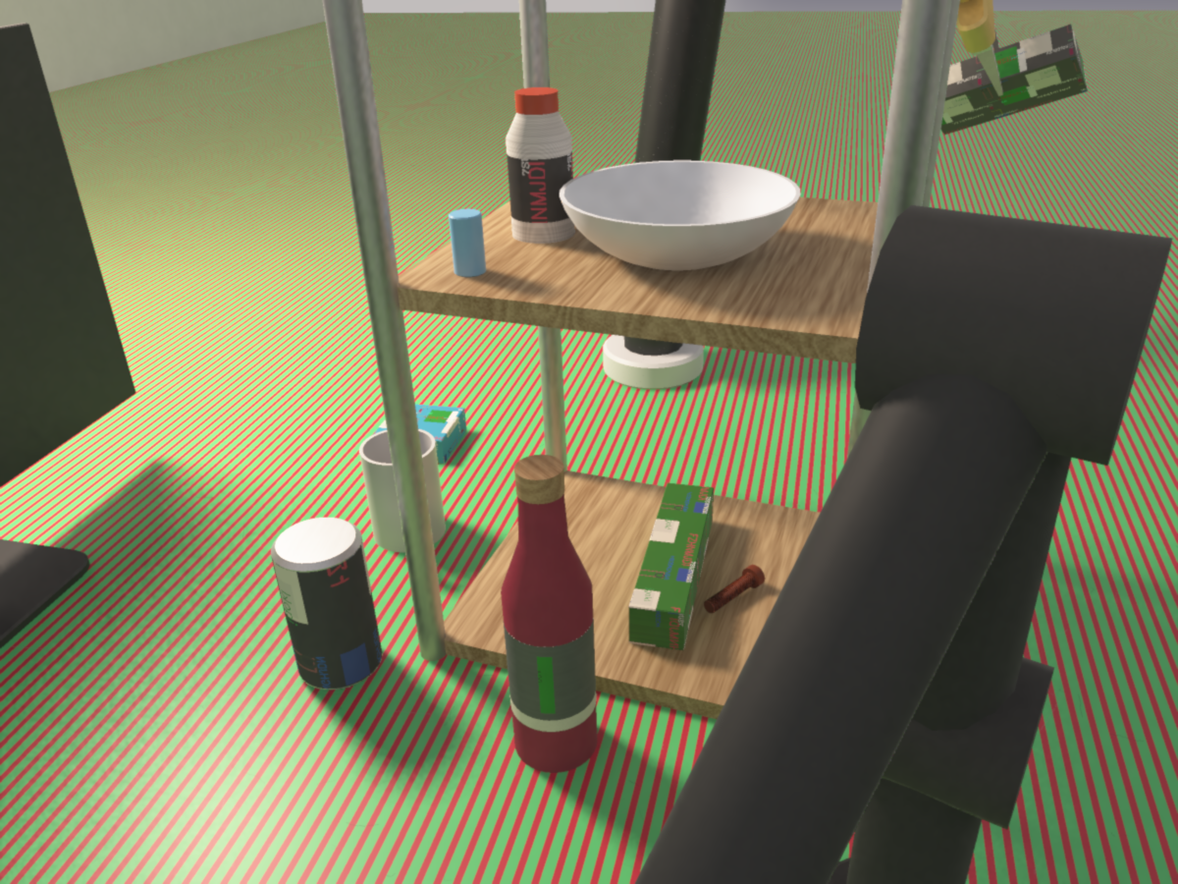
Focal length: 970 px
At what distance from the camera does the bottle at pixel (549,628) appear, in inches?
24.0
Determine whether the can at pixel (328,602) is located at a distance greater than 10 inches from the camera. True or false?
True.
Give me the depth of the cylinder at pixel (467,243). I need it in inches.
24.7
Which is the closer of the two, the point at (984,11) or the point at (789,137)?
point at (984,11)
